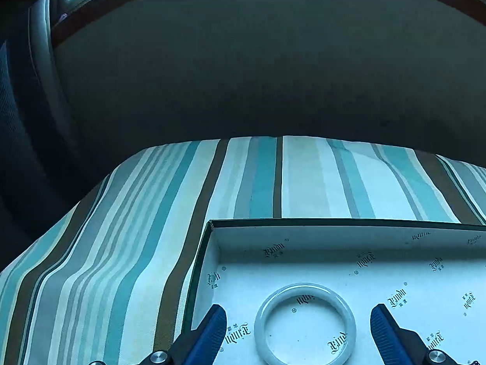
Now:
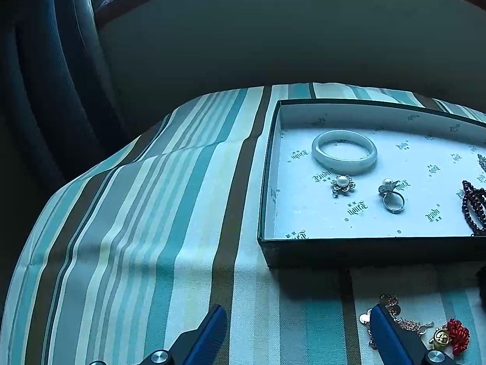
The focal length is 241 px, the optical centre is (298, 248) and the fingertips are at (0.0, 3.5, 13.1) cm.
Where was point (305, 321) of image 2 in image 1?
out of view
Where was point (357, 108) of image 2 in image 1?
[333, 230]
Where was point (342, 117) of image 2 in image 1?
[309, 244]
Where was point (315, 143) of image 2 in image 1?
[261, 316]
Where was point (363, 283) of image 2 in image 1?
out of view
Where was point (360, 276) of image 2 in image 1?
out of view
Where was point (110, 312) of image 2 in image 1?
out of view
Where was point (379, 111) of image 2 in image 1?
[367, 231]
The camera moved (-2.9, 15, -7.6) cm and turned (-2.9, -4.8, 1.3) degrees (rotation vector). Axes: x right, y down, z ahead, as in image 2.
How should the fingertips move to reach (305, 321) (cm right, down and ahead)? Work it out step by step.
In image 1: out of view, so can't triangulate
Depth by eye ~ 14.7 cm
Right of the camera = (x - centre x) * depth / focal length = (305 - 298) * 14.7 / 241 = 0.4 cm
Down from the camera = (y - centre y) * depth / focal length = (321 - 248) * 14.7 / 241 = 4.5 cm
Offset = (right, down, depth) - fingertips = (0.4, 4.5, 14.7) - (0.0, 3.5, 13.1) = (0.4, 1.0, 1.6) cm
Would closing now pinch that exact spot? maybe
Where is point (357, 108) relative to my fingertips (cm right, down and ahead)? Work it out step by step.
In image 1: (333, 230)
Lens distortion: too large to triangulate
Depth by eye ~ 25.5 cm
Right of the camera ~ 7.3 cm
Down from the camera ~ -17.3 cm
Offset = (right, down, depth) - fingertips = (7.3, -17.3, 25.5) - (0.0, 3.5, 13.1) = (7.3, -20.8, 12.4) cm
Would closing now pinch that exact spot? no
